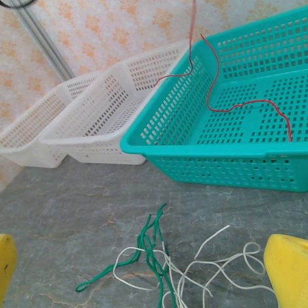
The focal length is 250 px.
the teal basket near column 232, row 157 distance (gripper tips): 18 centimeters
